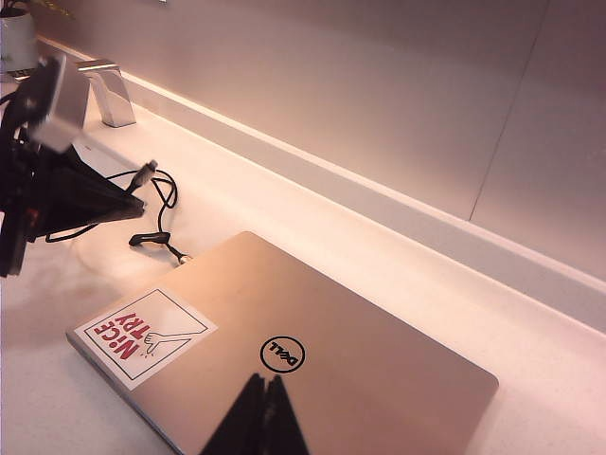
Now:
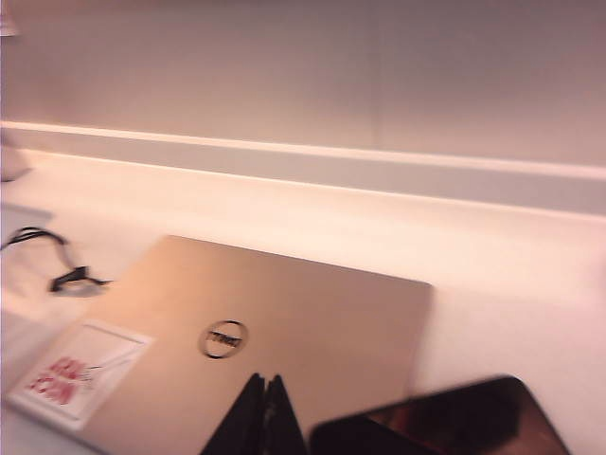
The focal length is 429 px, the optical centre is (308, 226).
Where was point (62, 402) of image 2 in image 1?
[121, 356]
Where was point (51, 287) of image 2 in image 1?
[134, 241]
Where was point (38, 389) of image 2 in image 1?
[102, 334]
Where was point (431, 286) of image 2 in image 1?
[497, 382]
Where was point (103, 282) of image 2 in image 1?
[180, 255]
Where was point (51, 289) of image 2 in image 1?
[133, 243]
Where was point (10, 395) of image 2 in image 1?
[74, 332]
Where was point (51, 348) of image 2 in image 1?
[122, 300]
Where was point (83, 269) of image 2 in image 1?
[168, 236]
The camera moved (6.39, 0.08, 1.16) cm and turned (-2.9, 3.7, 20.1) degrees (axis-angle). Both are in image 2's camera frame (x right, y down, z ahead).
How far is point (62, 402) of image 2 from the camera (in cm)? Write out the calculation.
Match in image 1: (121, 356)
Lens distortion: small
Corrected for the turn = (121, 356) rotated by (2.9, -3.7, -20.1) degrees = (145, 397)
Shift in x = 145 - 62 = 83 px
Pixels from centre = 145 - 308 = -163 px
Depth = (focal length * move right - pixels from centre * move ahead) / shift = (429 * 6.39 - (-163) * 1.16) / 83 = (2741.31 - (-189.08)) / 83 = 2930.39 / 83 = 35.3 cm
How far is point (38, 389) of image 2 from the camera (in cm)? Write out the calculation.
Match in image 1: (102, 334)
Lens distortion: small
Corrected for the turn = (102, 334) rotated by (2.9, -3.7, -20.1) degrees = (118, 384)
Shift in x = 118 - 38 = 80 px
Pixels from centre = 118 - 308 = -190 px
Depth = (focal length * move right - pixels from centre * move ahead) / shift = (429 * 6.39 - (-190) * 1.16) / 80 = (2741.31 - (-220.4)) / 80 = 2961.71 / 80 = 37.0 cm
